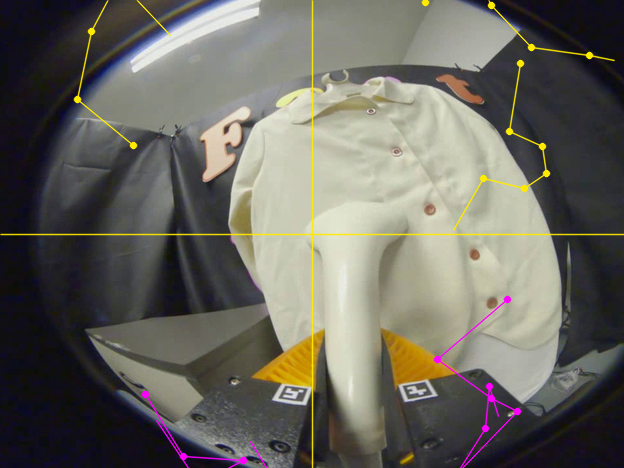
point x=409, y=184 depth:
24 cm
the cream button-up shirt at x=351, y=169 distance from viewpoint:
26 cm
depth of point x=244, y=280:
70 cm
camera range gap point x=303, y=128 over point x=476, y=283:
12 cm
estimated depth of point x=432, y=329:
18 cm
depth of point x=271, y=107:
76 cm
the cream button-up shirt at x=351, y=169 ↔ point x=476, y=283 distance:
23 cm
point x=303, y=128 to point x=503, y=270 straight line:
37 cm
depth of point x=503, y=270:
18 cm
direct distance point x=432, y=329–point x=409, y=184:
20 cm
